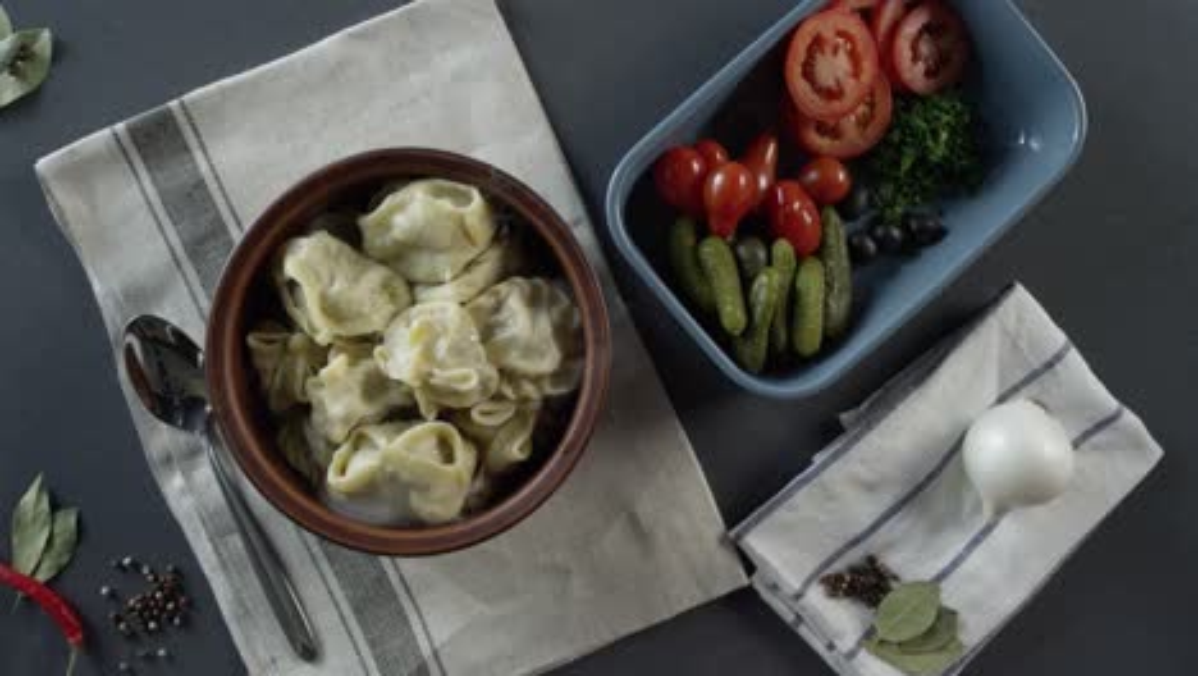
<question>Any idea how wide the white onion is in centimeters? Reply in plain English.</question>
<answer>The width across the white onion works out to 5 centimetres.</answer>
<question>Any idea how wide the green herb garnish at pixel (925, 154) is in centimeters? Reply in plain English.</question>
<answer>The width across the green herb garnish at pixel (925, 154) works out to 5 centimetres.</answer>
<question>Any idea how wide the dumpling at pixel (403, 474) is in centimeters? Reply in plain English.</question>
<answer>The width across the dumpling at pixel (403, 474) works out to 5 centimetres.</answer>
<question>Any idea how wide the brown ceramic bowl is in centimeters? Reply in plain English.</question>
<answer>The width across the brown ceramic bowl works out to 18 centimetres.</answer>
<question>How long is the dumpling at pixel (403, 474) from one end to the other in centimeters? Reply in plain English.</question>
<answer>The actual length of the dumpling at pixel (403, 474) is close to 7 centimetres.</answer>
